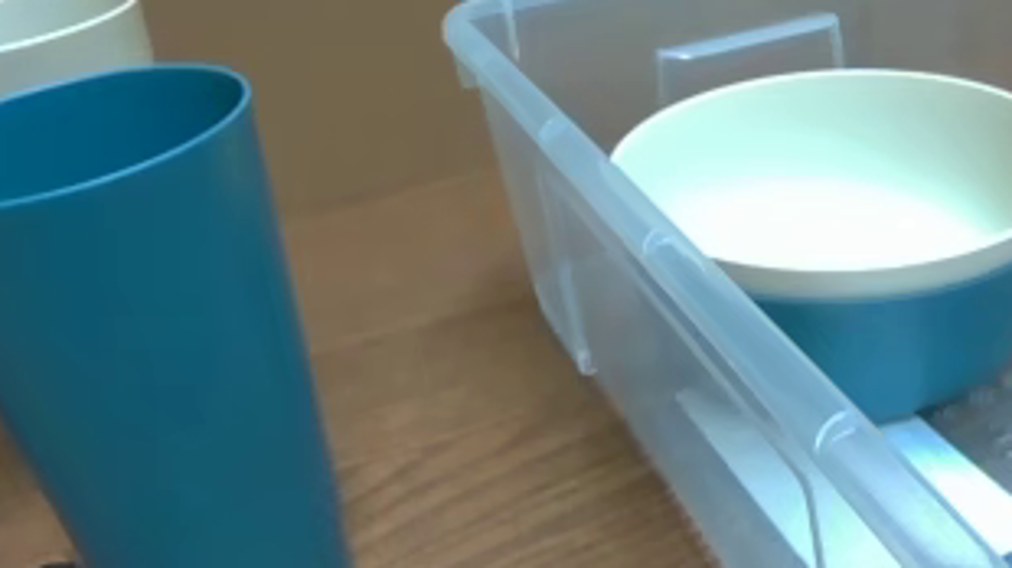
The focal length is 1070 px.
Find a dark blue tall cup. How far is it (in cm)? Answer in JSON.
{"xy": [76, 210], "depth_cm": 23.0}
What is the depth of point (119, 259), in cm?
23.9
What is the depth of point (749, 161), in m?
0.447
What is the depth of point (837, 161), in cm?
44.9
